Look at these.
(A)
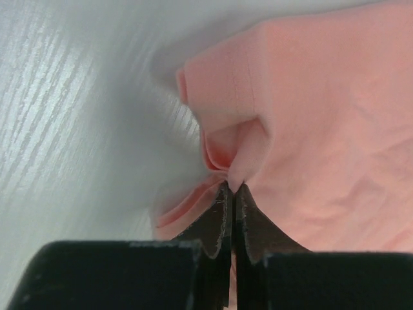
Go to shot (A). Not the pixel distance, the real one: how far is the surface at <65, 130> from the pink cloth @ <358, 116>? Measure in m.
0.161 m
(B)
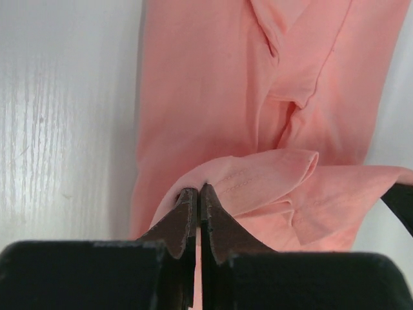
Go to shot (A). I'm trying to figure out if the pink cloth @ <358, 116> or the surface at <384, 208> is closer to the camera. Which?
the pink cloth @ <358, 116>
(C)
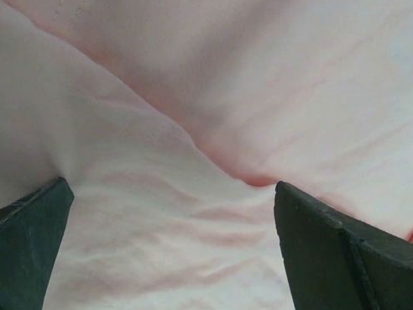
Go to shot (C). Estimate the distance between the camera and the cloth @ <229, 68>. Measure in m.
0.161 m
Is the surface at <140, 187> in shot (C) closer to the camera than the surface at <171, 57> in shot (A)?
no
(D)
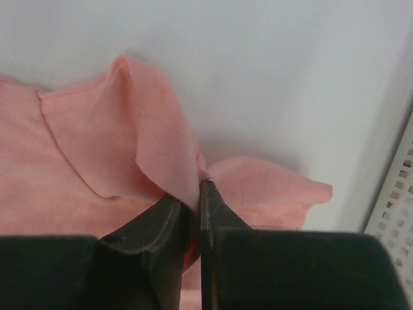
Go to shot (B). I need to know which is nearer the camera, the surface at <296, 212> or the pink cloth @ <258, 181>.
the pink cloth @ <258, 181>
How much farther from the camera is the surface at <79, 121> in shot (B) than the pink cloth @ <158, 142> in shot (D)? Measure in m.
0.036 m
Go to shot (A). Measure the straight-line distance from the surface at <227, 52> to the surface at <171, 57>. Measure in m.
0.026 m
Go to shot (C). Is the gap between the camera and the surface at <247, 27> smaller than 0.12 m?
no
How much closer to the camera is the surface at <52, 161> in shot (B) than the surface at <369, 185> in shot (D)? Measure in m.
0.091 m
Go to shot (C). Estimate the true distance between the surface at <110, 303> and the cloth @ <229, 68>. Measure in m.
0.139 m
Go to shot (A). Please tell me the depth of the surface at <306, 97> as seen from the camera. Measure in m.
0.152 m
